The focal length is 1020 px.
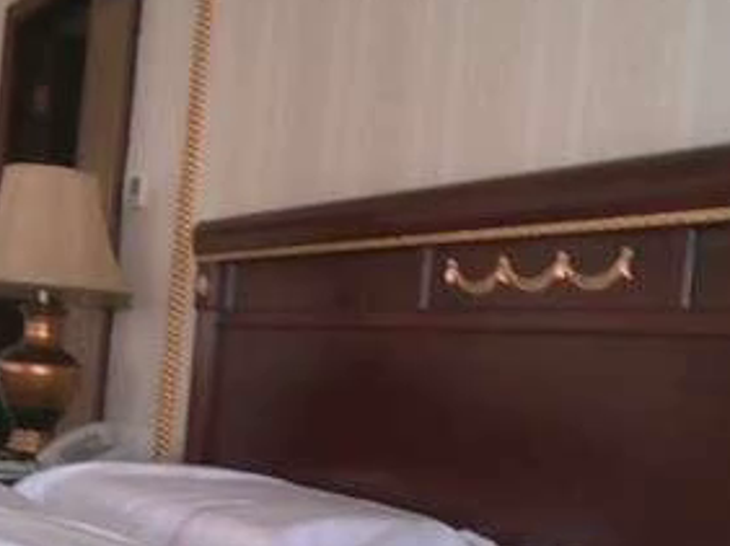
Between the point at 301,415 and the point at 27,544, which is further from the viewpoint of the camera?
the point at 301,415

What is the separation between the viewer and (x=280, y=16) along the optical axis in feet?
7.270

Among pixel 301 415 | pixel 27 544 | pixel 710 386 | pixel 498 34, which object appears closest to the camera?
pixel 27 544

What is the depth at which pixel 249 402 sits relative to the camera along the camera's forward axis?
80.23 inches

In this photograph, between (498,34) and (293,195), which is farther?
(293,195)

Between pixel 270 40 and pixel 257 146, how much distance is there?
0.228 m

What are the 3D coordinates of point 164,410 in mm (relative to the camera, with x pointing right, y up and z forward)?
(-471, -322, 2341)

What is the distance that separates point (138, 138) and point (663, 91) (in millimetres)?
1638

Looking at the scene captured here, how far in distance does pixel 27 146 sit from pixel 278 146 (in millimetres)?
1757

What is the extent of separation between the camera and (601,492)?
133.3 centimetres

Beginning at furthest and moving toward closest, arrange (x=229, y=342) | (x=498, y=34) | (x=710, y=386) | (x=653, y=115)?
(x=229, y=342), (x=498, y=34), (x=653, y=115), (x=710, y=386)

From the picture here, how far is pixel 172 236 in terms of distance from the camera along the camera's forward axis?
2473 mm

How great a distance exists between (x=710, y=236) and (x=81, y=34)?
2605 mm

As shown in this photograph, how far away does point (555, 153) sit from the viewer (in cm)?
154.7

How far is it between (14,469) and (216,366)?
0.533 metres

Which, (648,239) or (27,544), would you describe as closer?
(27,544)

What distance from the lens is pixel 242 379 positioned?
6.813ft

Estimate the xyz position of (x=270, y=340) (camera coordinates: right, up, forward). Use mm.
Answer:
(-187, -134, 2004)

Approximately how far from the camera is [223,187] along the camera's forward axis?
7.597ft

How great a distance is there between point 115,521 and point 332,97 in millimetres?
930

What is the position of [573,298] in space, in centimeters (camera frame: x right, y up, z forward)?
(28.5, -3.8, 141.6)

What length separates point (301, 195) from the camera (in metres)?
2.058

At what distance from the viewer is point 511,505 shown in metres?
1.453
